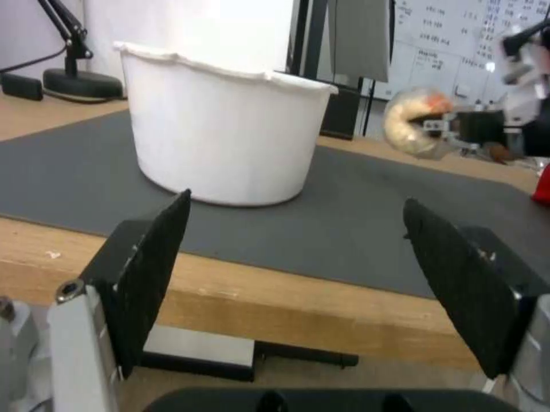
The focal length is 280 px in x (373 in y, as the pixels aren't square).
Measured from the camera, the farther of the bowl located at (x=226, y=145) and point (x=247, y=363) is point (x=247, y=363).
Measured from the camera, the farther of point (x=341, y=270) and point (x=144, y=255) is point (x=341, y=270).
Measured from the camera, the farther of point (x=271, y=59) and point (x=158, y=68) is point (x=271, y=59).
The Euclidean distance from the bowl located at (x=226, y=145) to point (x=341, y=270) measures 4.9 inches.
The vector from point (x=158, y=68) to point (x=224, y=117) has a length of 2.3 inches.
